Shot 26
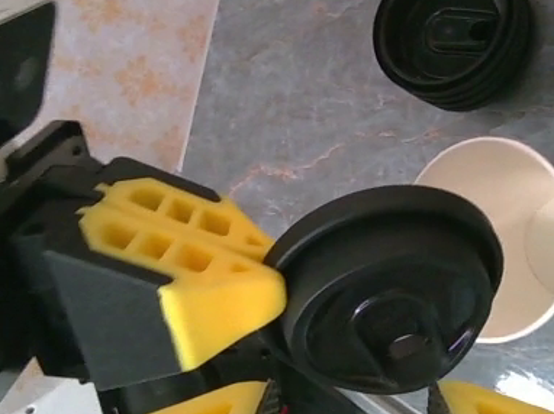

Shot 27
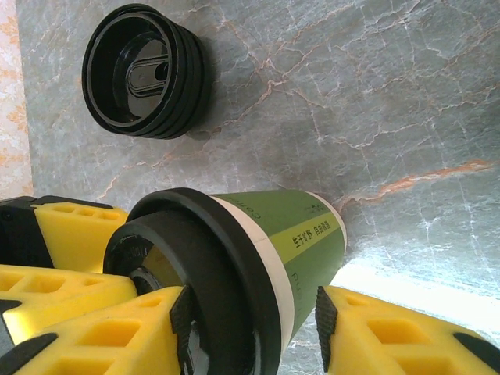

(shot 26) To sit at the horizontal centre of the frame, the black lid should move left.
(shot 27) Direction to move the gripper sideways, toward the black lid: left.
